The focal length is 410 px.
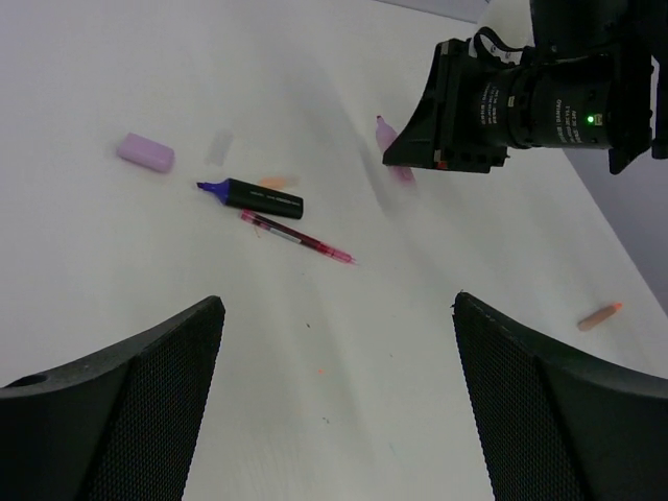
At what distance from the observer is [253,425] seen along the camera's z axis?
0.30 meters

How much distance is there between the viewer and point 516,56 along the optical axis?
320mm

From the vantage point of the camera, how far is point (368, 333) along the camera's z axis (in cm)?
37.5

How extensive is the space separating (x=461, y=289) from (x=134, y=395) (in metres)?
0.40

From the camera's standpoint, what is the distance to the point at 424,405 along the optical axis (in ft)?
1.20

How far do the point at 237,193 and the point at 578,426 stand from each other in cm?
33.5

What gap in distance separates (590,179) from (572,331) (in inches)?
14.25

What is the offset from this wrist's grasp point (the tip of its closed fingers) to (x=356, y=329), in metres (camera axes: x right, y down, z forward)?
(0.017, 0.052, 0.223)

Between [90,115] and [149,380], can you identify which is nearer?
[149,380]

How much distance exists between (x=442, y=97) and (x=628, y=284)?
0.47m

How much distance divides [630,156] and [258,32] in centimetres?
43.4

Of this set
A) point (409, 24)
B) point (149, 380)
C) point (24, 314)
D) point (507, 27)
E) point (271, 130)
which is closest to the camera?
point (149, 380)

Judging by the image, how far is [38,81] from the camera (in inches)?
13.79

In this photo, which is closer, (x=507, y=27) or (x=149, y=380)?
(x=149, y=380)

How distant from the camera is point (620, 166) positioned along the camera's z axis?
0.25 meters

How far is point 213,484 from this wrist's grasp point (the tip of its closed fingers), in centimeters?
20.3

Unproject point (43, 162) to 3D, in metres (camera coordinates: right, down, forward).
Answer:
(-0.236, -0.072, 0.322)

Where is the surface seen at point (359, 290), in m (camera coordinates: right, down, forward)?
(0.019, 0.037, 0.393)

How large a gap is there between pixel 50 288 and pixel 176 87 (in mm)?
233

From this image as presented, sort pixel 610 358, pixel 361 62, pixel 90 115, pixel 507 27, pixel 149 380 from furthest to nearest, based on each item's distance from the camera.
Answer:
pixel 361 62 → pixel 610 358 → pixel 90 115 → pixel 507 27 → pixel 149 380

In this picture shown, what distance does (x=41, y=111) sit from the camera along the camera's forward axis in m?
0.34

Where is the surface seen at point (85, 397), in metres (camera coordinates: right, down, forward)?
(-0.044, 0.025, 0.071)

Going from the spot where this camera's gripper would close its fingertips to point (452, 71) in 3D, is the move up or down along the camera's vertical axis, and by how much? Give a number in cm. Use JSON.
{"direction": "up", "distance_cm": 15.4}

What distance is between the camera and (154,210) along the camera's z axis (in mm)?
343

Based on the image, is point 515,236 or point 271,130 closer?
point 271,130

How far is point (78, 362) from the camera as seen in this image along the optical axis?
8.9 centimetres

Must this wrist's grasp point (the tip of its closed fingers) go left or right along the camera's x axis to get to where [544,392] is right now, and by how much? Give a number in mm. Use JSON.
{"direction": "right", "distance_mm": 43}
